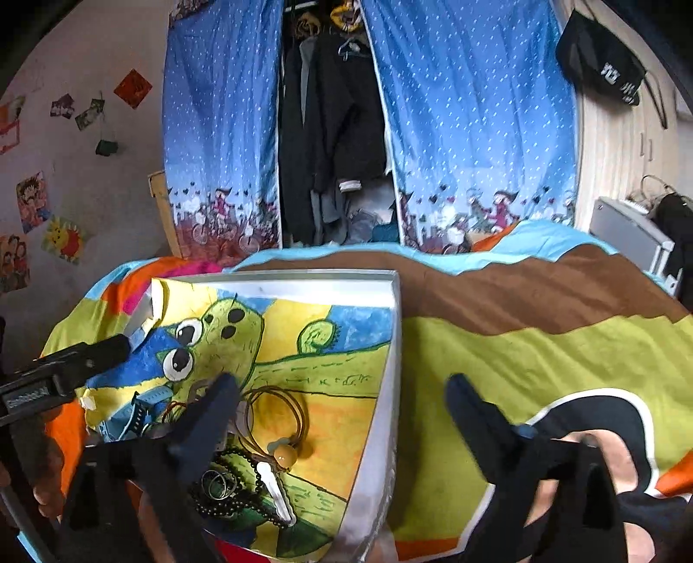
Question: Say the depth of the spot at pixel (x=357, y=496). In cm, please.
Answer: 15.6 centimeters

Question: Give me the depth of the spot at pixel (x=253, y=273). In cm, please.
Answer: 29.4 centimeters

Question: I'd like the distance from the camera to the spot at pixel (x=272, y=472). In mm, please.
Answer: 171 millimeters

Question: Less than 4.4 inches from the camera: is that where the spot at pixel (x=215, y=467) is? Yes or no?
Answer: No

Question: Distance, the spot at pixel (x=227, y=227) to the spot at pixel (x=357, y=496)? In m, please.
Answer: 1.131 meters

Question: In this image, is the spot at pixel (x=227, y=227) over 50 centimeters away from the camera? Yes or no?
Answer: Yes

